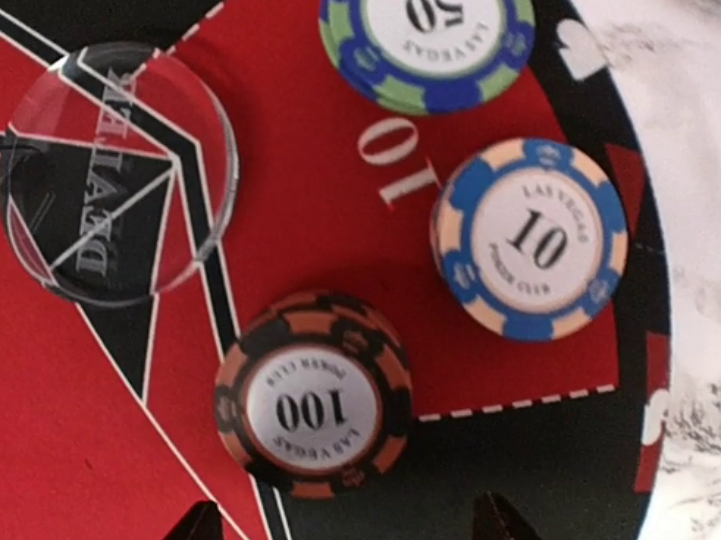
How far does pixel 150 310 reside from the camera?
0.112 metres

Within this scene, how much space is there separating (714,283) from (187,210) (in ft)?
0.448

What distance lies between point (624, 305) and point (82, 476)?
0.148m

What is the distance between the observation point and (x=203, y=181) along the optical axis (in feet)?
0.347

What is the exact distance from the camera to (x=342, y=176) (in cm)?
11.0

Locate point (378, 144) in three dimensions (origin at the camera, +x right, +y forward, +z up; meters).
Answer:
(0.004, 0.109, 0.028)

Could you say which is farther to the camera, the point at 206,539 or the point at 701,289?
the point at 701,289

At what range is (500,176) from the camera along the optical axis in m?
0.094

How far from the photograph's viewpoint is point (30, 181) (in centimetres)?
10.3

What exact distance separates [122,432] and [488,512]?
8.9cm

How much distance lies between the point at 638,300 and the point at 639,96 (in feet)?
0.170

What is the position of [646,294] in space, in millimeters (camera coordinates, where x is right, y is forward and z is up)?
(72, 113, -6)

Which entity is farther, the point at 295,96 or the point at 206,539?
the point at 295,96

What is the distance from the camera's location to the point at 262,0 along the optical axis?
4.16 inches

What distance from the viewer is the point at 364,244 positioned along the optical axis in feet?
0.365

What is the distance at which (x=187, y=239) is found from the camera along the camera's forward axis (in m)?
0.107

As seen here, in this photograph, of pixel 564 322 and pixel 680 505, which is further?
pixel 680 505

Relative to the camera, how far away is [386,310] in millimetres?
113

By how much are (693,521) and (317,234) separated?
145 mm

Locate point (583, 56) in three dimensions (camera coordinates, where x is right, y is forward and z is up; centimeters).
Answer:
(5.5, 10.8, 5.2)

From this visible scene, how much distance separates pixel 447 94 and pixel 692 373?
4.02 inches
